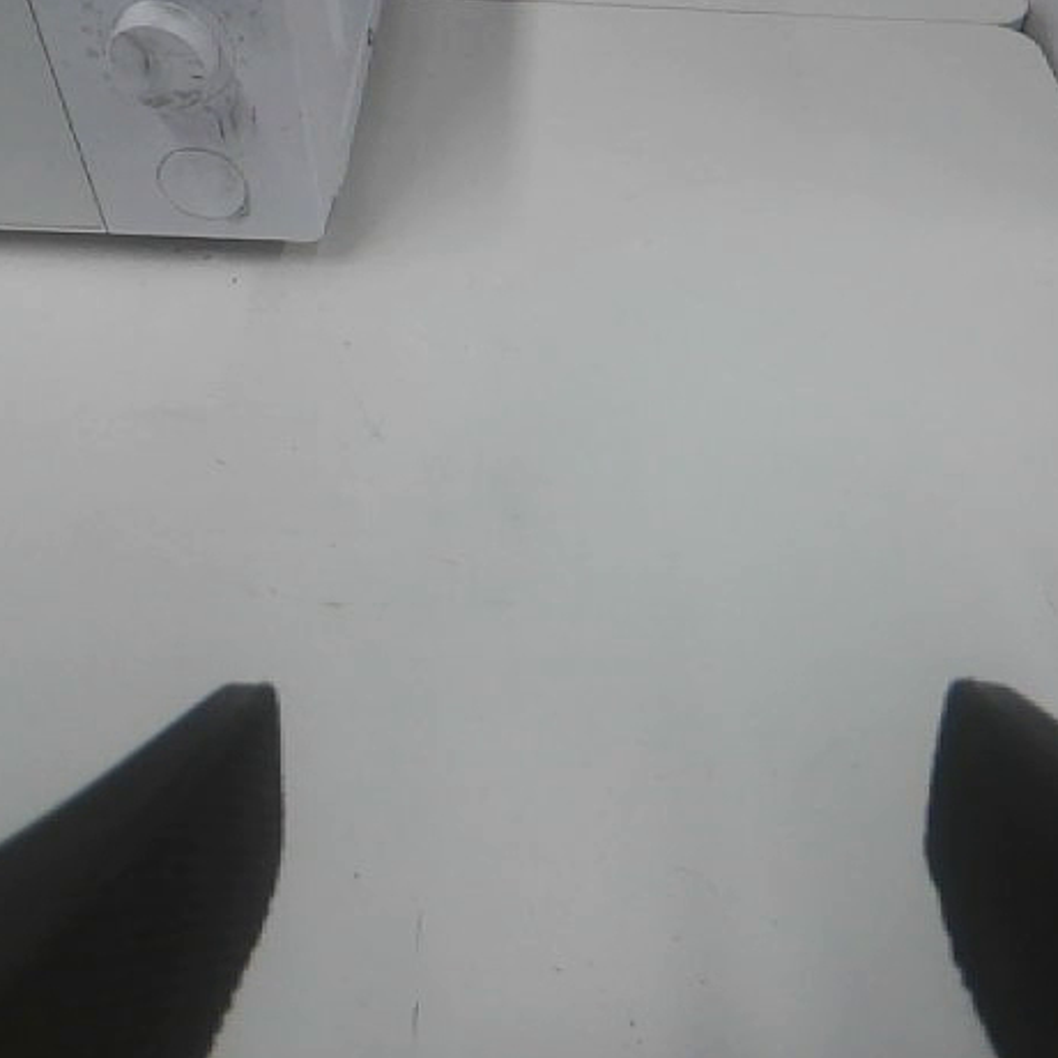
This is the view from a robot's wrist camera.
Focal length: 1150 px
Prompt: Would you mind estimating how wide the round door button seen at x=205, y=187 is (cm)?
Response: About 3.6 centimeters.

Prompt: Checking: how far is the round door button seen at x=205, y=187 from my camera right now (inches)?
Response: That's 19.0 inches.

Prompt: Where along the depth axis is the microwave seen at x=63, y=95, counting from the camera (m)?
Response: Somewhere near 0.449 meters.

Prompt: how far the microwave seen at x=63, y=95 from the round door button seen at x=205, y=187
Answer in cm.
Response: That's roughly 6.1 centimeters.

